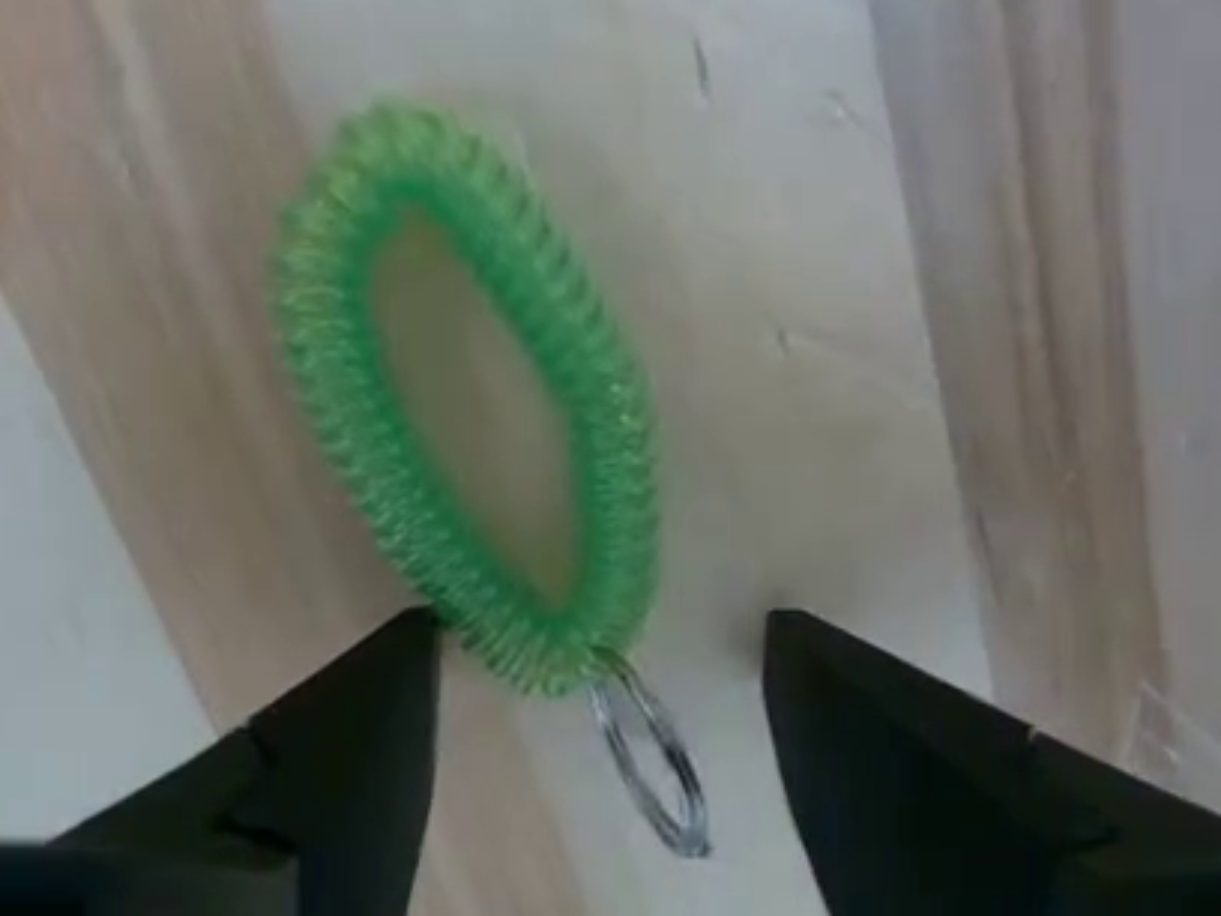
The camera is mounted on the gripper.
* **the green coil long side:** 6.1 cm.
* **the green coil measured width:** 3.3 cm.
